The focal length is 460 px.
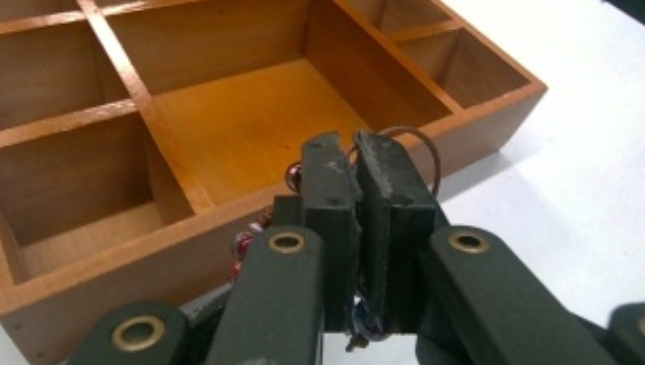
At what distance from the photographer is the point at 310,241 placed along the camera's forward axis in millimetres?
73

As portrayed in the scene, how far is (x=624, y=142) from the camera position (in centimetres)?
32.1

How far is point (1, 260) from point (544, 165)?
28.0 centimetres

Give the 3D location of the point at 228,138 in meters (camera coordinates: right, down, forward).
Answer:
(-0.050, -0.024, 0.241)

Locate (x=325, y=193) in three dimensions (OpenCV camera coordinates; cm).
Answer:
(0.0, 0.2, 8.5)

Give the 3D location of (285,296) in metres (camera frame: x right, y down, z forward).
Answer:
(-0.005, 0.015, 0.062)

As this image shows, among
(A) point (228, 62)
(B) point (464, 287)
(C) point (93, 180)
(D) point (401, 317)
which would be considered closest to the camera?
(B) point (464, 287)

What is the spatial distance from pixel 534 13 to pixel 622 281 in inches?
10.74

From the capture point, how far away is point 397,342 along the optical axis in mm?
194

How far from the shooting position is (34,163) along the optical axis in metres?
0.16

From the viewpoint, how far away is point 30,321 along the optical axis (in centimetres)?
12.9

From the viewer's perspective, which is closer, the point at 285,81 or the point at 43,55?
the point at 43,55

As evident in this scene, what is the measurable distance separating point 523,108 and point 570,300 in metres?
0.10

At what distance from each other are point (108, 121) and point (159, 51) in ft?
0.26

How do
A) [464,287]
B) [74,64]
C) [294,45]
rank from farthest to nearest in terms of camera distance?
[294,45] → [74,64] → [464,287]

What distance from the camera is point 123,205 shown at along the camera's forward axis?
0.20 metres

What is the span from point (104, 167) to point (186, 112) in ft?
0.24

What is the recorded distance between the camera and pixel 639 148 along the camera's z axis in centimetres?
32.0

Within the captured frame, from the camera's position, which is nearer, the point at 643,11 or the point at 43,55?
the point at 43,55

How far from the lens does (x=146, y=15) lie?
215 millimetres

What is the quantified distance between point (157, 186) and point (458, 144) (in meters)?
0.14

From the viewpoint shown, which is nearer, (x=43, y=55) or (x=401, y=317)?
(x=401, y=317)

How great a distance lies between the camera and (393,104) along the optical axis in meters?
0.25
